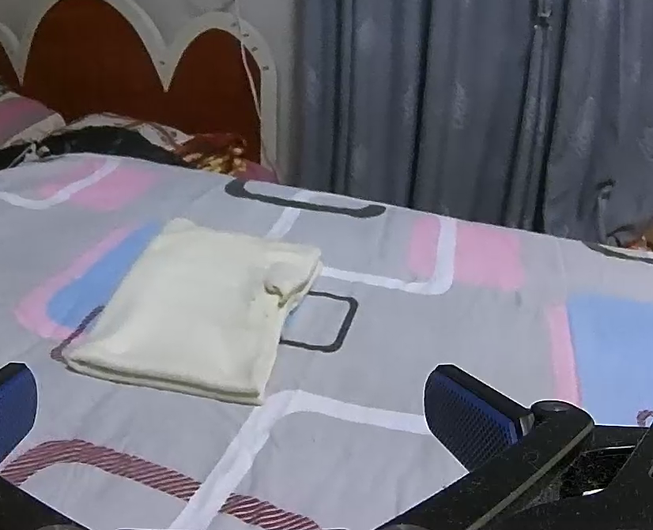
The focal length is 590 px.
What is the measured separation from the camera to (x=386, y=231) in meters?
0.817

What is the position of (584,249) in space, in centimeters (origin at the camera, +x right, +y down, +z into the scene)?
(38.1, -1.8, 80.1)

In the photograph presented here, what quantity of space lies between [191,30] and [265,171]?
0.522m

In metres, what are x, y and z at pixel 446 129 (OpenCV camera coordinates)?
(0.350, -0.382, 1.626)

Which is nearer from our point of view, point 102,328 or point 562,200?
point 102,328

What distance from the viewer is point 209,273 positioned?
586 millimetres

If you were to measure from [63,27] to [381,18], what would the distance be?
3.742 ft

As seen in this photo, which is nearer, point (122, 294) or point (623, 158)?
point (122, 294)

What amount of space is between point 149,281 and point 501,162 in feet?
4.380

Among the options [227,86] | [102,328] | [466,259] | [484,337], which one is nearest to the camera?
[102,328]

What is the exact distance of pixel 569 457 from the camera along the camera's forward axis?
0.081 metres

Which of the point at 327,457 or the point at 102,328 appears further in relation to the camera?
the point at 102,328

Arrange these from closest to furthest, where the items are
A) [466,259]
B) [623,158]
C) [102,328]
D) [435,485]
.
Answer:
[435,485] < [102,328] < [466,259] < [623,158]

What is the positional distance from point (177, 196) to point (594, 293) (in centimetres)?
61.4

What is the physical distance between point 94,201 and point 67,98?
1.335 metres

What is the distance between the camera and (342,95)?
1.649 metres

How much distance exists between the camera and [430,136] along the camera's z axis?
64.35 inches

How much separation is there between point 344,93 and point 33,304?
125.4 centimetres

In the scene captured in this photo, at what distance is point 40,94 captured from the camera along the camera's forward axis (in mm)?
1921

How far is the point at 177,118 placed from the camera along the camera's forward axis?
184.1 centimetres

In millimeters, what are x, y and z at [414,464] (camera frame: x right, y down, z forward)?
(73, 157, 442)

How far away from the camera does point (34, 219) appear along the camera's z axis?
0.737 m

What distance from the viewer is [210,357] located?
496 mm
